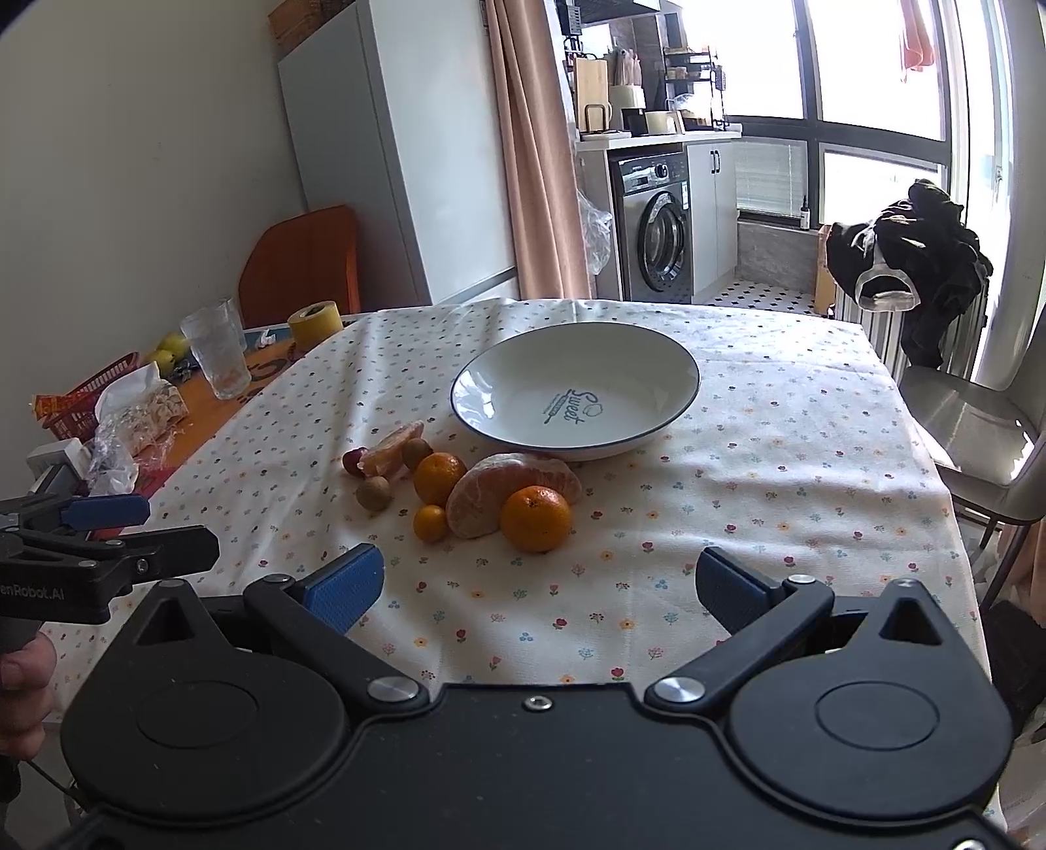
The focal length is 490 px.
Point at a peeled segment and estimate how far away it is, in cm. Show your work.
Location: (477, 497)
Opposite edges: (446, 510), (567, 466)
Apparent size = sqrt((567 - 446)^2 + (510 - 466)^2) = 129 px
Real size ≈ 8.5 cm
Distance from the camera = focal length * real size / apparent size = 490 * 8.5 / 129 = 32.3 cm
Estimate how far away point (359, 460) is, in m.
0.35
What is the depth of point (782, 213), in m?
2.34
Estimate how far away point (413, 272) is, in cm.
112.3
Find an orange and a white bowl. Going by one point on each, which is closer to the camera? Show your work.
Orange: at (535, 514), depth ≈ 28.3 cm
White bowl: at (586, 391), depth ≈ 43.0 cm
Compare the depths: 28.3 < 43.0
Closer to the camera: orange
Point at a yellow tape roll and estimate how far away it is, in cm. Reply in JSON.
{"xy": [318, 323], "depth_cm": 63.9}
